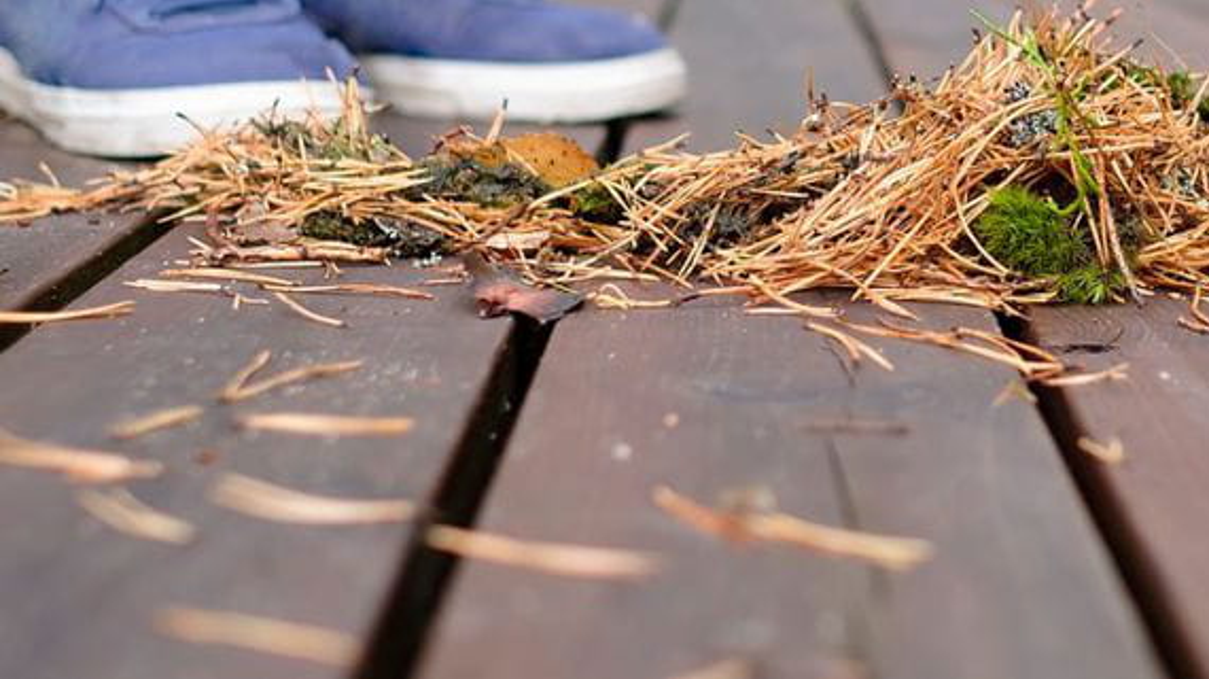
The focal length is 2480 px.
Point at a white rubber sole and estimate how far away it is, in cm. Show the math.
Pixel: (531, 88)
Endpoints: (378, 88), (684, 88)
Apparent span = 684 - 378 = 306 px
Real span ~ 15.6 cm
Depth = focal length * real span / apparent span = 2480 * 15.6 / 306 = 126.4 cm
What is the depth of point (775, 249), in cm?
100.3
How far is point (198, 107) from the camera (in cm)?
114.9
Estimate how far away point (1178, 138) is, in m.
1.016
